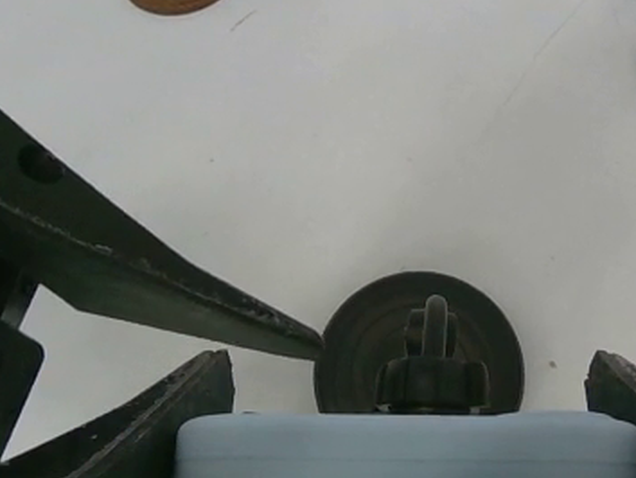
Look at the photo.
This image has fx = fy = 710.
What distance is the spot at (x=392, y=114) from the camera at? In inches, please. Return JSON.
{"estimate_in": 18.8}
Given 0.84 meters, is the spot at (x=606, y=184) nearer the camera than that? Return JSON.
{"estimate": true}
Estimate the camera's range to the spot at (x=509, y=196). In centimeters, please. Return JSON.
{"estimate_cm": 43.3}
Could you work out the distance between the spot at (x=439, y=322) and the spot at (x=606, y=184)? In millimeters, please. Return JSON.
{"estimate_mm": 280}
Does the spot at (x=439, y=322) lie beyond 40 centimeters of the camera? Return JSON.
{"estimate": false}
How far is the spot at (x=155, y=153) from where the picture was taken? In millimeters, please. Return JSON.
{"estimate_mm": 495}
